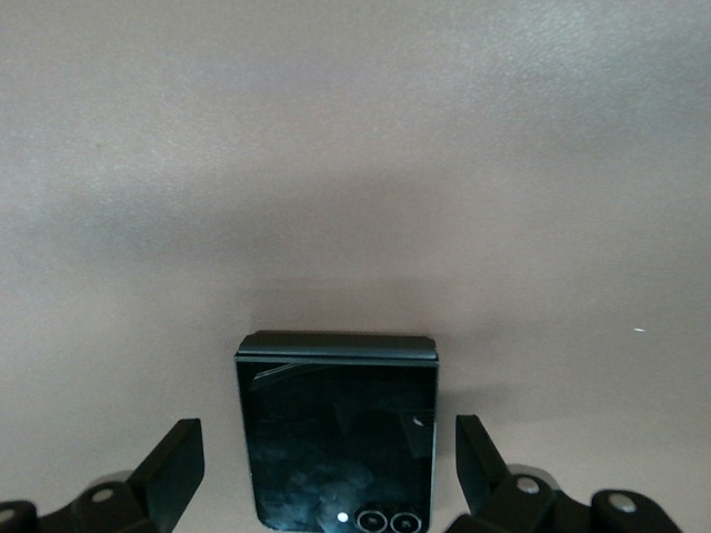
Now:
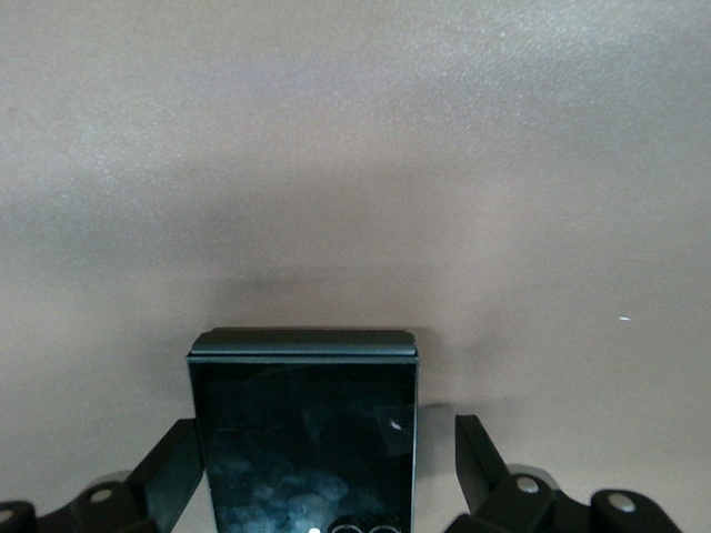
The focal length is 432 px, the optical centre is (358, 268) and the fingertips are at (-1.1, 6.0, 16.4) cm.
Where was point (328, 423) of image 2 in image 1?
[357, 418]
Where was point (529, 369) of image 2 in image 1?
[538, 363]
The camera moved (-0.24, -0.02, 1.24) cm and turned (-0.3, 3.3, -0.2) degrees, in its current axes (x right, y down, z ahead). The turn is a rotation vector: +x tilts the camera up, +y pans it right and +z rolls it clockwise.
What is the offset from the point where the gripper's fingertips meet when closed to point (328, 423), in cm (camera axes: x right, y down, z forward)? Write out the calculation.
Match in image 1: (357, 418)
Lens distortion: small, but the shift is too small to rely on once the turn is undone
Depth by eye ≈ 13.0 cm
Right of the camera = (x − centre x) × depth / focal length = (328 − 358) × 13.0 / 432 = -0.9 cm
Down from the camera = (y − centre y) × depth / focal length = (423 − 268) × 13.0 / 432 = 4.7 cm
From the fingertips = (right, down, depth) − fingertips = (-0.9, 4.7, 13.0) − (-1.1, 6.0, 16.4) = (0.2, -1.3, -3.4) cm
Between the fingers? maybe
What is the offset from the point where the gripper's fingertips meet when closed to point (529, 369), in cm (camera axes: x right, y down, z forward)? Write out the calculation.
Match in image 1: (538, 363)
Lens distortion: small
With the camera's turn undone = (538, 363) rotated by (0.3, -3.3, 0.2) degrees = (509, 359)
Shift in x = 509 − 529 = -20 px
Pixels from centre = 509 − 358 = 151 px
Depth = (focal length × move right − pixels from centre × move ahead) / shift = (432 × (-0.24) − 151 × 1.24) / (-20) = (-103.68 − 187.24) / (-20) = -290.92 / (-20) = 14.5 cm
Right of the camera = (x − centre x) × depth / focal length = (529 − 358) × 14.5 / 432 = 5.7 cm
Down from the camera = (y − centre y) × depth / focal length = (369 − 268) × 14.5 / 432 = 3.4 cm
From the fingertips = (right, down, depth) − fingertips = (5.7, 3.4, 14.5) − (-1.1, 6.0, 16.4) = (6.8, -2.6, -1.9) cm
Between the fingers? no
